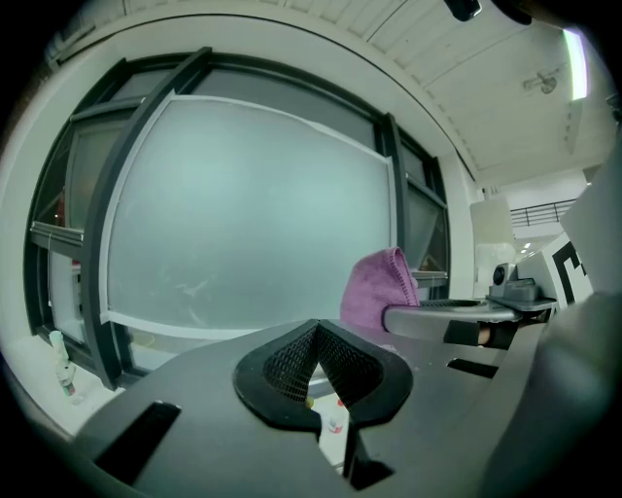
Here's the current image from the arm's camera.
Camera distance of the cloth at [377, 291]?
~12.9 cm
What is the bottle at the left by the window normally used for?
It is normally used for holding a liquid.
Pixel [355, 206] to the cloth at [377, 291], how far?
~81.9 cm
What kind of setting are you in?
Indoors, beside a large window
Depth ordering question: pixel [223, 332] in front of pixel [355, 153] relative to the camera?
Yep
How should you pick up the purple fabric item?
Pinch a fold of the soft fabric gently between your jaws and lift it slowly so it doesn't snag.
